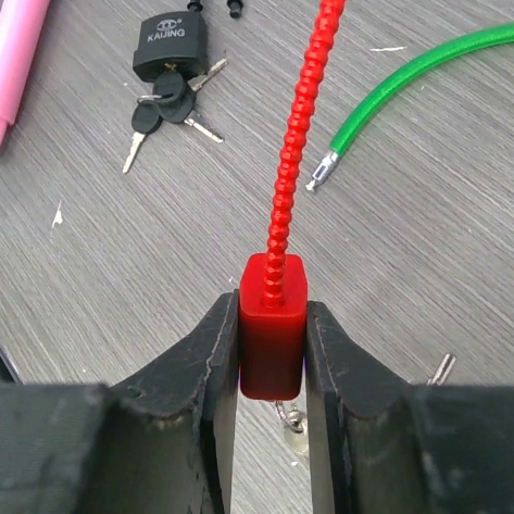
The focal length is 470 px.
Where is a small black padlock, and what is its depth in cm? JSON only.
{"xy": [171, 51], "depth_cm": 36.1}
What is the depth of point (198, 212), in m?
0.353
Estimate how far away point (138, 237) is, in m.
0.362
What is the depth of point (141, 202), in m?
0.369
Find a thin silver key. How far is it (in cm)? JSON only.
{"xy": [190, 122], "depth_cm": 36.7}
